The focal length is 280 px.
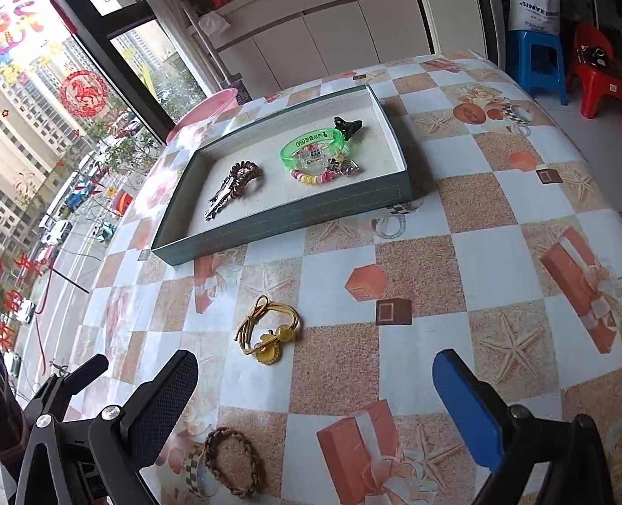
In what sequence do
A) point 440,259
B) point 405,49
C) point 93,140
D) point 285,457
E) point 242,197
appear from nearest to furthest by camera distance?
point 285,457, point 440,259, point 242,197, point 93,140, point 405,49

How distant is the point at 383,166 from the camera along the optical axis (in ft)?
0.88

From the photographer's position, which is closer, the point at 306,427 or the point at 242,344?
the point at 306,427

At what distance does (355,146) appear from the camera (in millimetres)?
302

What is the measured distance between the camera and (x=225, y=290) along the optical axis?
25.9 cm

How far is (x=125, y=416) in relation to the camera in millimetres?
59

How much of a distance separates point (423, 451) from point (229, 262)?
0.24m

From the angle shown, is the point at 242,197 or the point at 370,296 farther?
the point at 242,197

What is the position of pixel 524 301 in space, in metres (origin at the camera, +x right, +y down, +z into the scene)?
(0.148, 0.031, 0.149)

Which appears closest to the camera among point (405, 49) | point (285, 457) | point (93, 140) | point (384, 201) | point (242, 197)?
point (285, 457)

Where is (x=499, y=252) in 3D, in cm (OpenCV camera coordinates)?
(14.1, -0.2, 17.6)

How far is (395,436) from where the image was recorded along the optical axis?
5.44 inches

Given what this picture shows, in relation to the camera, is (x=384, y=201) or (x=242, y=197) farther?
(x=242, y=197)

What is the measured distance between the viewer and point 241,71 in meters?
1.30

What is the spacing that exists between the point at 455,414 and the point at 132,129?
58.93 inches

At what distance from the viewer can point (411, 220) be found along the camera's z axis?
0.22 metres

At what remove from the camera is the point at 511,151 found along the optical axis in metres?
0.22

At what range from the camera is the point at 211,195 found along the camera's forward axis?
36.4 centimetres

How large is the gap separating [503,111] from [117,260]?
0.59 m

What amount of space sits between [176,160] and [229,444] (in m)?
0.52

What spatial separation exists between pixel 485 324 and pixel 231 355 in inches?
7.75

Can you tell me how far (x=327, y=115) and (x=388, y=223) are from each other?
0.23 metres

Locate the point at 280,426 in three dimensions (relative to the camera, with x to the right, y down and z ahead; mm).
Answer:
(-22, 121, 168)
